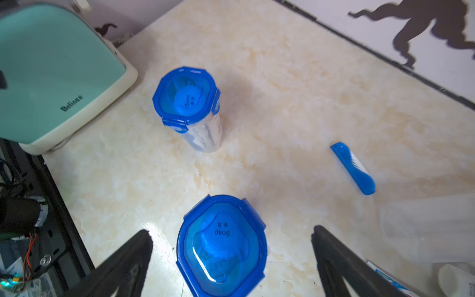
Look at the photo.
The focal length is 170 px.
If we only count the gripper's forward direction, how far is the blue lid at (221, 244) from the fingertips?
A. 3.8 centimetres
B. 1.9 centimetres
A

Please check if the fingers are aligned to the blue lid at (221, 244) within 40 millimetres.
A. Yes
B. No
B

